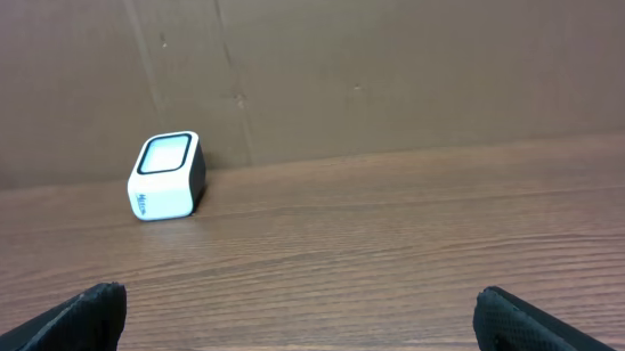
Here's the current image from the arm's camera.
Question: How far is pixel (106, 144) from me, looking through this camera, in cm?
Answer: 65.7 cm

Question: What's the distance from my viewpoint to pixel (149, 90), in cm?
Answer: 60.7 cm

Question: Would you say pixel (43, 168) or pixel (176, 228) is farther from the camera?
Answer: pixel (43, 168)

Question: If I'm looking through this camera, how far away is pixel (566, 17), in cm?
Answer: 52.5 cm

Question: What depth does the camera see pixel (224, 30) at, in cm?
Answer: 55.7 cm

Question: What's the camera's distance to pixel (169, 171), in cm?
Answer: 50.9 cm

